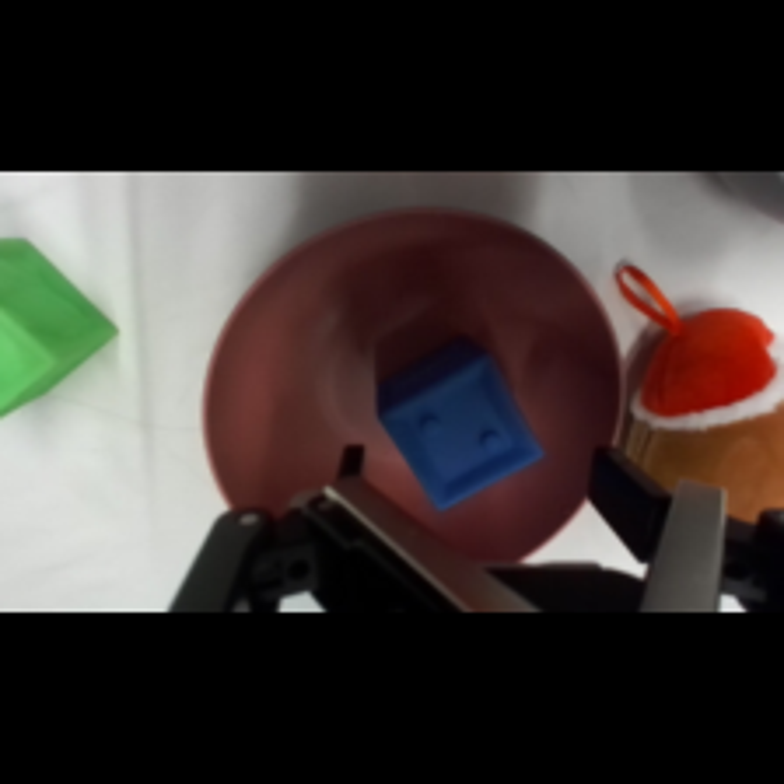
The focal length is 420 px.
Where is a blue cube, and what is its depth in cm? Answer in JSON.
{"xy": [453, 418], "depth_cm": 17.9}
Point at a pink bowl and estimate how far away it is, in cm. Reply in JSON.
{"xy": [292, 372], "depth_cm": 21.4}
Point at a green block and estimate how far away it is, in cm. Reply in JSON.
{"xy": [47, 327], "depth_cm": 17.1}
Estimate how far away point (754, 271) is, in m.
0.23
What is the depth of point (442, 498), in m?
0.19
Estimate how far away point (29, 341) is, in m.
0.16
